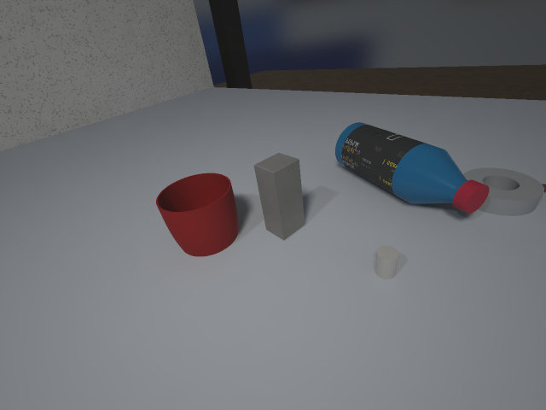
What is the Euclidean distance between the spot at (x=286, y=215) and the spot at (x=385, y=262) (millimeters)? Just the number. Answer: 104
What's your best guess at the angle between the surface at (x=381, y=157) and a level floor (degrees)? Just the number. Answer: 57
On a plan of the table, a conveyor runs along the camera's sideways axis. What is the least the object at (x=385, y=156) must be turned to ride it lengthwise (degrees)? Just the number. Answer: 65
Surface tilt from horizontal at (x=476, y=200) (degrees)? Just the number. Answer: 90
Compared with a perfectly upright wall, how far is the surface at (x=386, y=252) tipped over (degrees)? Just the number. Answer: 90
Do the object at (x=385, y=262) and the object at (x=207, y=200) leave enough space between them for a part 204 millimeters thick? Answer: No
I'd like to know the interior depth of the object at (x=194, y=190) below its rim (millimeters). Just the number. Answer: 56
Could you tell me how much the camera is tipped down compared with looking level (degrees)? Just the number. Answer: 34
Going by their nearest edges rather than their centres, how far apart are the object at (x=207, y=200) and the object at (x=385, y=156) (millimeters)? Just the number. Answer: 165
